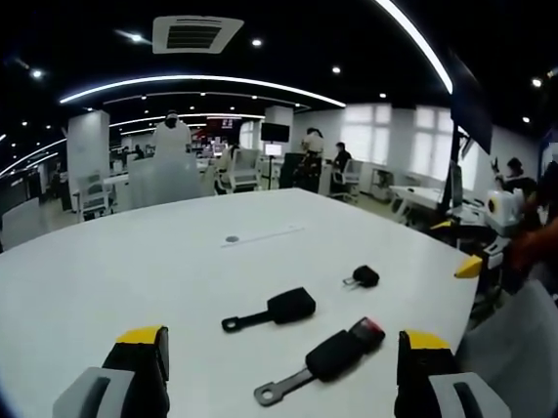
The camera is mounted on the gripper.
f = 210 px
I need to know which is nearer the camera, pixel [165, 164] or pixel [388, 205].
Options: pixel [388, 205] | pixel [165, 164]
pixel [165, 164]
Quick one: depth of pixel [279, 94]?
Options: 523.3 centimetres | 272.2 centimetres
523.3 centimetres
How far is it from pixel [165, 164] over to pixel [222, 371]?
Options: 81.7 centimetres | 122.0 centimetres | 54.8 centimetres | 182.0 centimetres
122.0 centimetres
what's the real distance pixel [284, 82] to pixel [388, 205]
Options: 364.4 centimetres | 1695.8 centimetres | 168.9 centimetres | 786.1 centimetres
364.4 centimetres
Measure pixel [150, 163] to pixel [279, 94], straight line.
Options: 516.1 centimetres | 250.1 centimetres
516.1 centimetres
